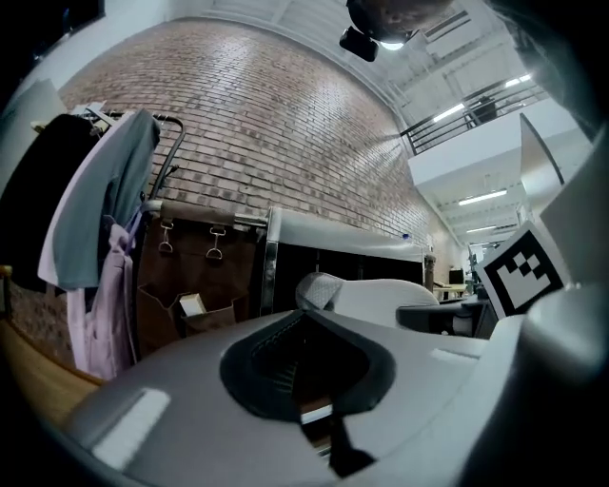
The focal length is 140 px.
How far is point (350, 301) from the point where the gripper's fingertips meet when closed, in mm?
175

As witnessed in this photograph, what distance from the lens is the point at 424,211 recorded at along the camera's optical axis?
92.63 inches

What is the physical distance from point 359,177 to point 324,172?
442 mm

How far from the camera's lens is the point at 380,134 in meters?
1.82

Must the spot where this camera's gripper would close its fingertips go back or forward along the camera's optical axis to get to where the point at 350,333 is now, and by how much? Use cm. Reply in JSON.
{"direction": "back", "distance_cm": 4.2}

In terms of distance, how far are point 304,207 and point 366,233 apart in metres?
0.56

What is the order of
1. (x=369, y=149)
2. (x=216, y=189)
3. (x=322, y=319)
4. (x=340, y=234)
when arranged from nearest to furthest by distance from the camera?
(x=322, y=319) → (x=340, y=234) → (x=216, y=189) → (x=369, y=149)

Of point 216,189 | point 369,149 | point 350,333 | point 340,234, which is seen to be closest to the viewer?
point 350,333

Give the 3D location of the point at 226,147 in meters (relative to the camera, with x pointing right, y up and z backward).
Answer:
(-0.456, 0.551, -0.699)

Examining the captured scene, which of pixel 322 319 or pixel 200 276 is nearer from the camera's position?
pixel 322 319

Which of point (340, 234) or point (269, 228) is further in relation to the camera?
point (340, 234)

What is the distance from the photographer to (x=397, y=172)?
1.84 meters

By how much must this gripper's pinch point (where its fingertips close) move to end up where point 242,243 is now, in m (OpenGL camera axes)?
(-0.148, 0.049, -0.197)

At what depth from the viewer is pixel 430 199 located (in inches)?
100.67

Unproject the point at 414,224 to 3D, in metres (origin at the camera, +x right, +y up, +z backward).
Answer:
(1.682, 0.247, -1.875)

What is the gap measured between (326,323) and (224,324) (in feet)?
0.75

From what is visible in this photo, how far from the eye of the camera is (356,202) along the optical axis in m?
1.19

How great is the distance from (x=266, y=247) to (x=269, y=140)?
0.91m

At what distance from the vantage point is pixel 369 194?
1320 millimetres

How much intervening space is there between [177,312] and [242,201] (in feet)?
2.11

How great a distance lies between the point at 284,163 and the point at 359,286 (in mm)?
905

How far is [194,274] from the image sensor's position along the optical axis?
24.7cm

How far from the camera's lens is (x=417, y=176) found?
7.306 feet

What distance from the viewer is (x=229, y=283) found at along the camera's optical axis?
28.0cm

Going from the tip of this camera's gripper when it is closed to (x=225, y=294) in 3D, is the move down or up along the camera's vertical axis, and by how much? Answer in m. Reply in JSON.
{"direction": "down", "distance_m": 0.060}

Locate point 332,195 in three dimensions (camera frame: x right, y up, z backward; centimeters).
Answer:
(21.5, 34.9, -105.5)
